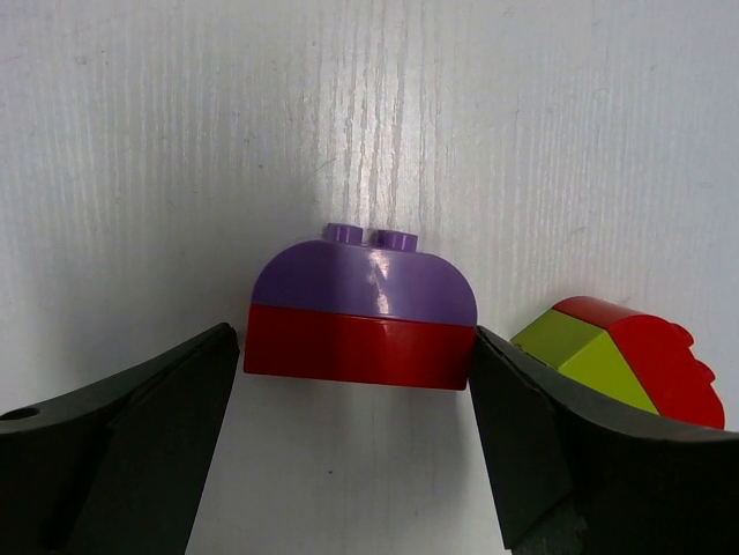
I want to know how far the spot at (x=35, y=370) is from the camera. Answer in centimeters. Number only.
14.5
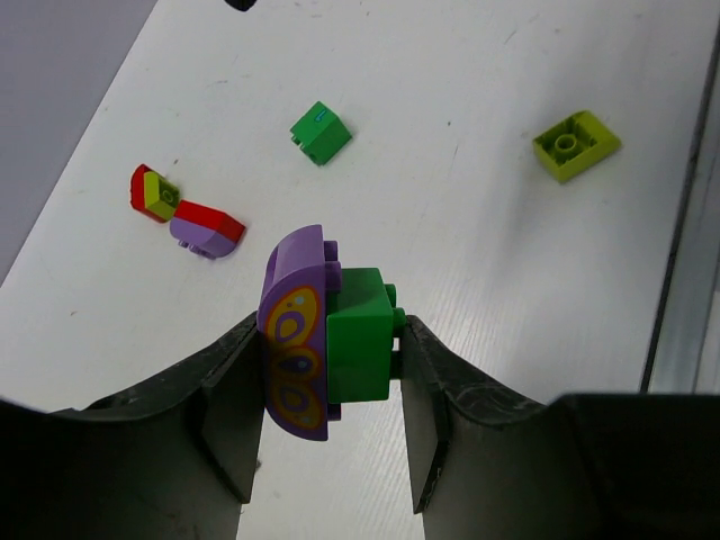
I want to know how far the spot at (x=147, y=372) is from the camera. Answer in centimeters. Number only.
41.7
